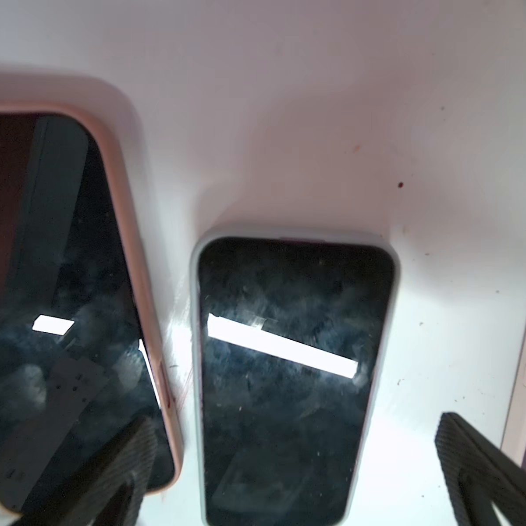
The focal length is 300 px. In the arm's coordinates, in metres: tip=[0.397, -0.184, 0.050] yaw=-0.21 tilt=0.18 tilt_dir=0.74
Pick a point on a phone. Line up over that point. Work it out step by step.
Phone: at (291, 298)
Spot straight below the gripper: (288, 363)
Error right in the picture ≈ 0.001 m
Error up in the picture ≈ 0.028 m
Picture right, in the arm's axes = (cos(yaw), sin(yaw)) = (cos(-0.21), sin(-0.21)) = (0.978, -0.208)
Picture up, in the arm's axes = (-sin(yaw), cos(yaw)) = (0.208, 0.978)
Move = error right × picture right + error up × picture up = 0.001 × (0.978, -0.208) + 0.028 × (0.208, 0.978) = (0.007, 0.027) m
Goal = tip + move = (0.397, -0.184) + (0.007, 0.027) = (0.404, -0.157) m
Length of the move = √(0.007² + 0.027²) = 0.028 m
Already lined up (within 0.02 m)? 0.028 ≥ 0.02, so no
